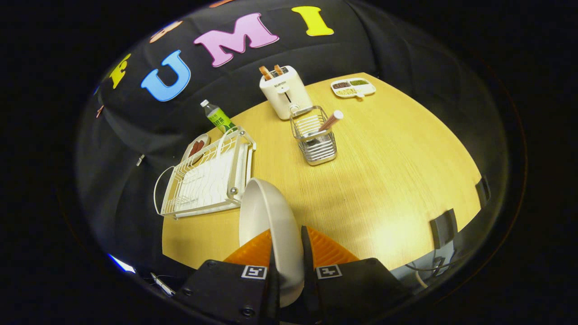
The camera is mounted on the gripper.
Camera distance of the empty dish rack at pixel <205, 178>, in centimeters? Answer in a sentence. The camera sees the empty dish rack at pixel <205, 178> at a depth of 45.8 cm.
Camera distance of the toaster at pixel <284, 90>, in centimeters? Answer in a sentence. The camera sees the toaster at pixel <284, 90> at a depth of 35.9 cm.
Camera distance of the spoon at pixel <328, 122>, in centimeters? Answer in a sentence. The camera sees the spoon at pixel <328, 122> at a depth of 22.1 cm.
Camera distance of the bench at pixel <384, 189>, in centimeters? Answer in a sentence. The camera sees the bench at pixel <384, 189> at a depth of 24.8 cm.
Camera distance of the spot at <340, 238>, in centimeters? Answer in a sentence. The camera sees the spot at <340, 238> at a depth of 22.9 cm.
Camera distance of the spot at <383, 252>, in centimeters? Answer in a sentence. The camera sees the spot at <383, 252> at a depth of 18.2 cm.
